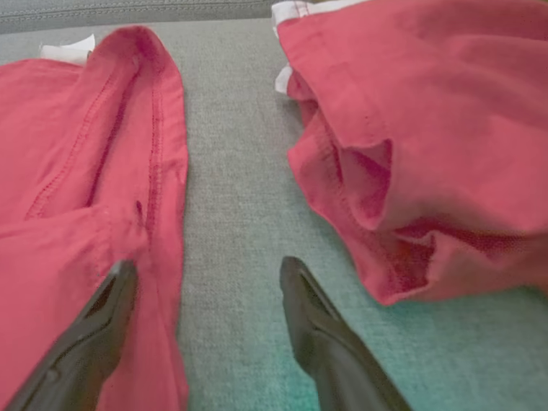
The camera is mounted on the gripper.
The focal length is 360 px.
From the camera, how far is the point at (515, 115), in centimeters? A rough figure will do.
14 cm.

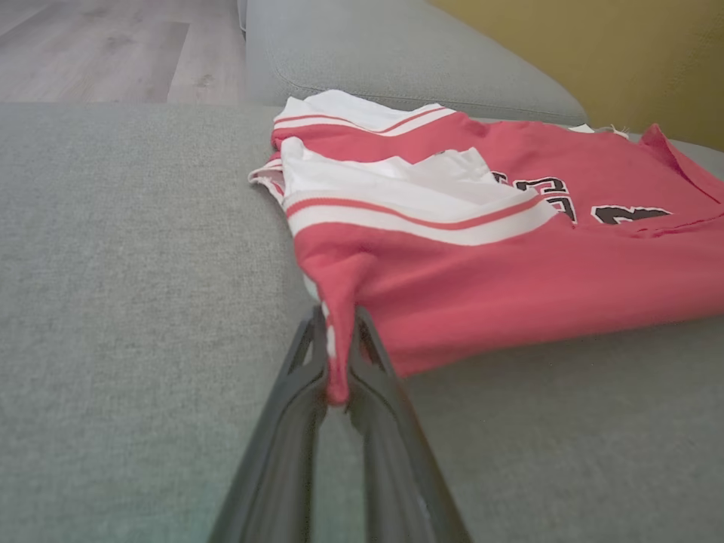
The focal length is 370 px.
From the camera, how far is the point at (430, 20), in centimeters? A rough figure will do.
85 cm.

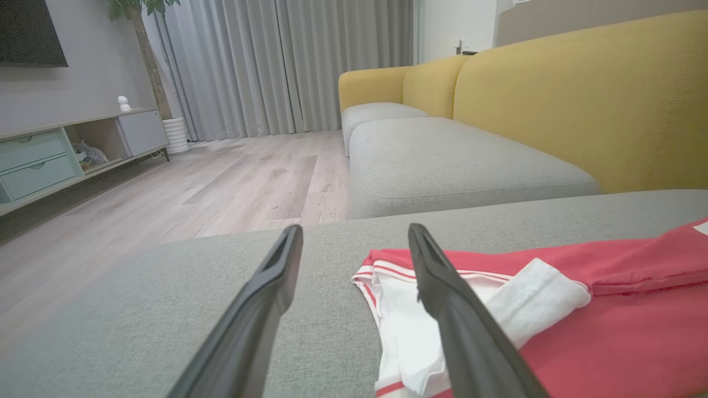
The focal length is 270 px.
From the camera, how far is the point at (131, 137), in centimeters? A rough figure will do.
208 cm.

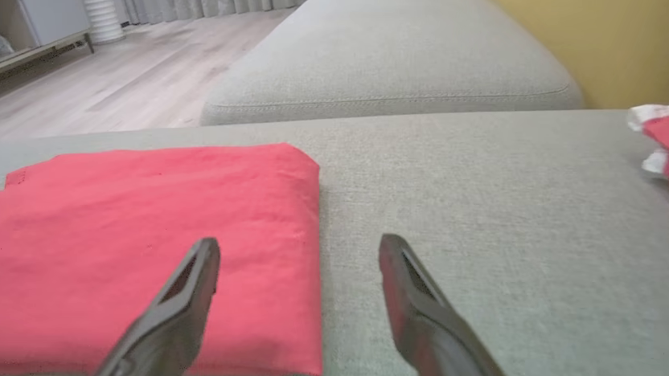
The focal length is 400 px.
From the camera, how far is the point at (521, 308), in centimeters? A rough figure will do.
18 cm.

